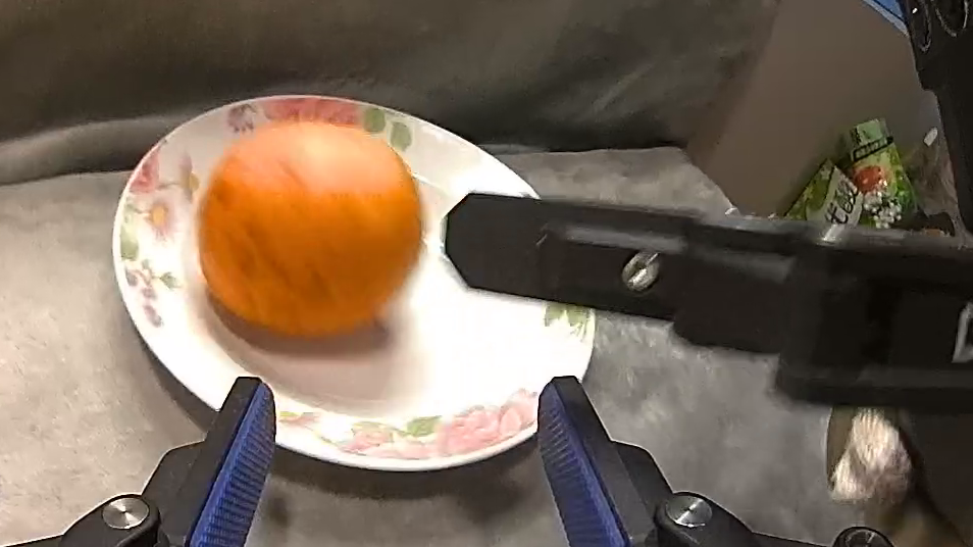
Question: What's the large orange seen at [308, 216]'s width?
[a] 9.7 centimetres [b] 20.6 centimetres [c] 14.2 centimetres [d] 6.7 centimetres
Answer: d

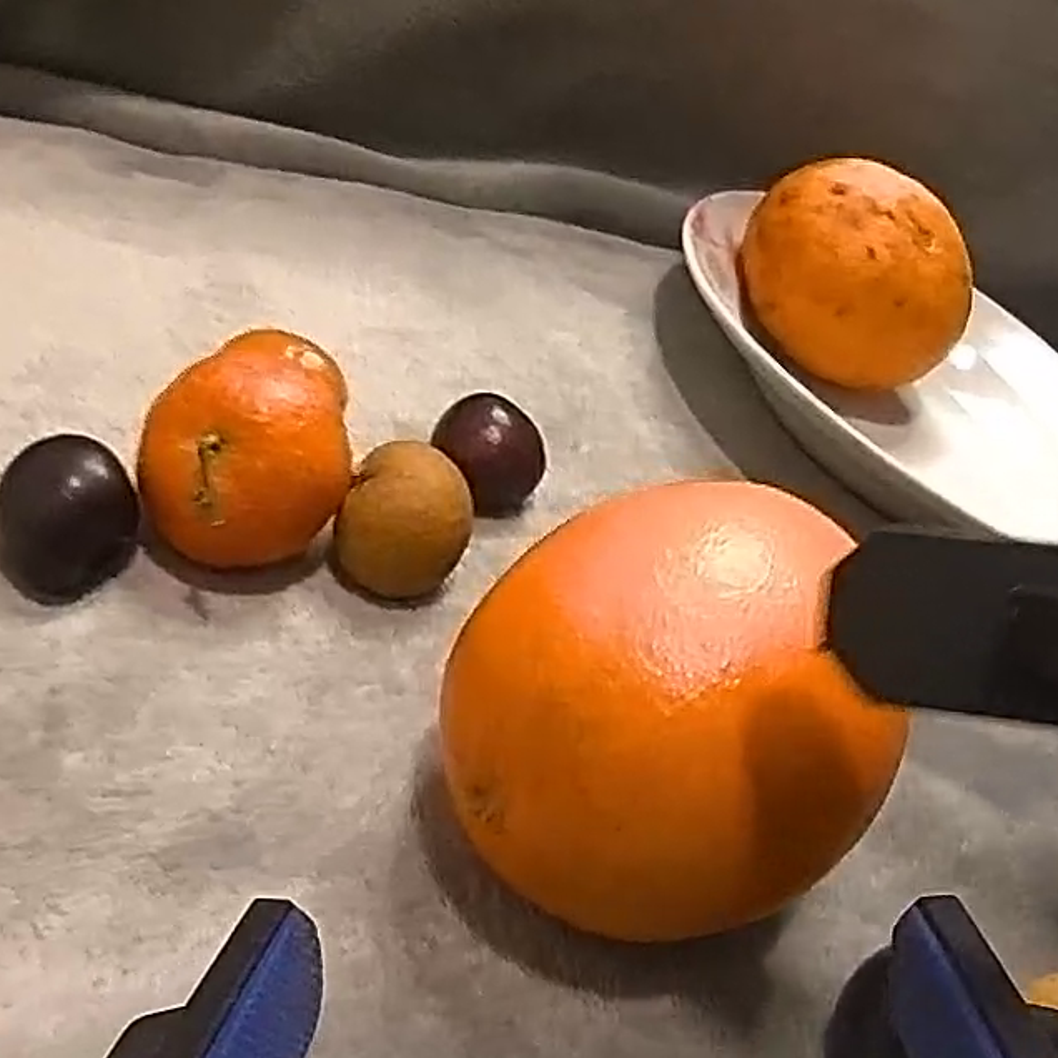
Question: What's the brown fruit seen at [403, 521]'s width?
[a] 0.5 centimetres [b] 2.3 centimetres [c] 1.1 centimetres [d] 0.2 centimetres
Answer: b

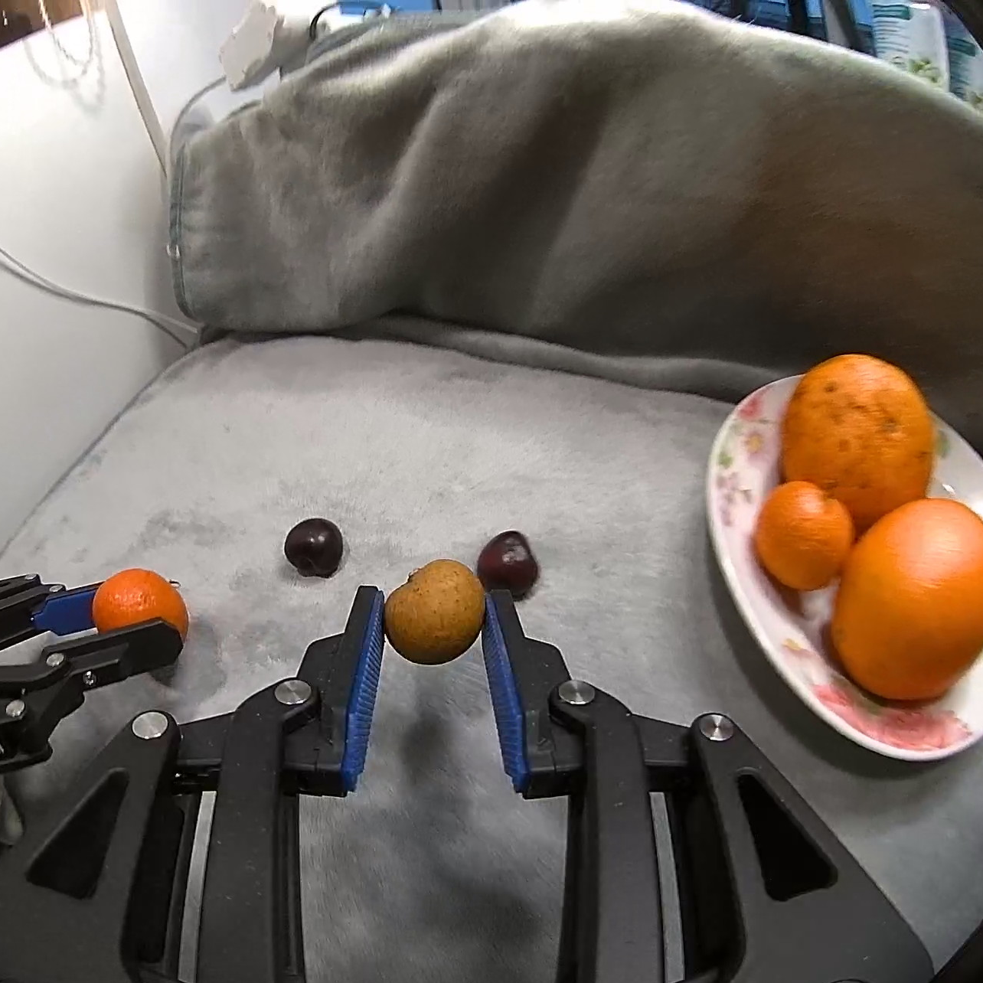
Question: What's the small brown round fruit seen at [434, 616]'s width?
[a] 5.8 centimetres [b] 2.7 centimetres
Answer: b

